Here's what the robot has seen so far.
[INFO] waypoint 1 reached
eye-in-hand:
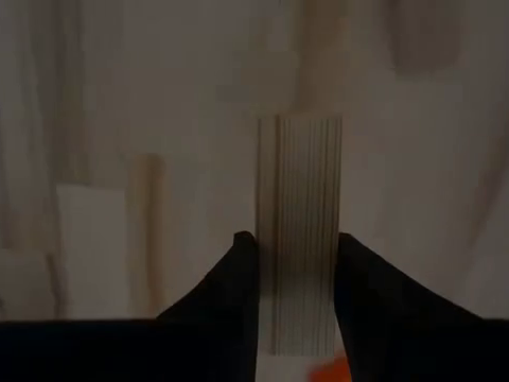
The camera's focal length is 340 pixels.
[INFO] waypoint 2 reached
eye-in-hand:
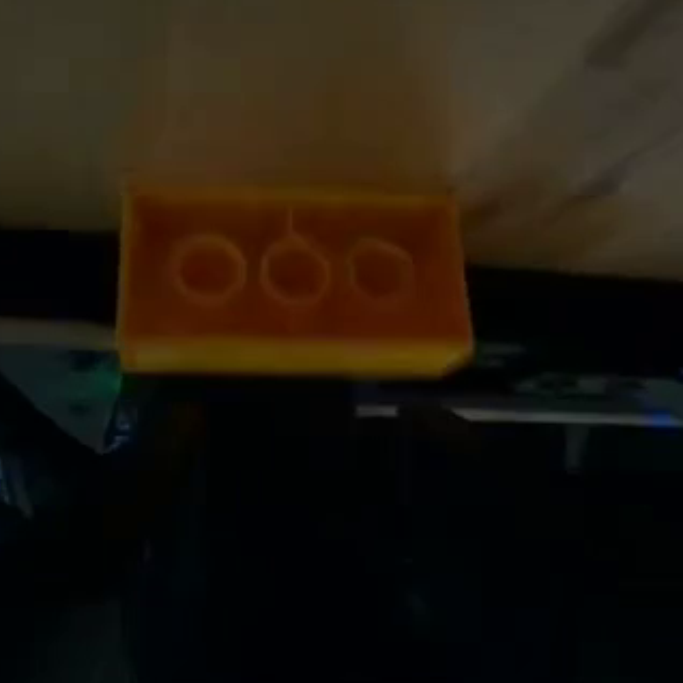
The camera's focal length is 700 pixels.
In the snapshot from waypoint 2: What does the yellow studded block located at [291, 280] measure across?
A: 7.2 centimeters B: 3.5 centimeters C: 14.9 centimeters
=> B
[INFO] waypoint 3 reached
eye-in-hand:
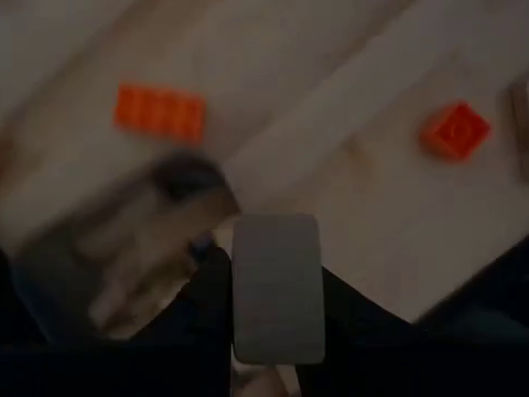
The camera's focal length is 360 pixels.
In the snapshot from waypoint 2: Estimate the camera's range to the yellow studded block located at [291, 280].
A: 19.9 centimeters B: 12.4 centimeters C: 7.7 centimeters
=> B
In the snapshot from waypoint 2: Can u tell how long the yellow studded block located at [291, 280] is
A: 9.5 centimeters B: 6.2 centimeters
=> B
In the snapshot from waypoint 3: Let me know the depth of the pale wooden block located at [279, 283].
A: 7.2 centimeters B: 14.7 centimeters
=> A
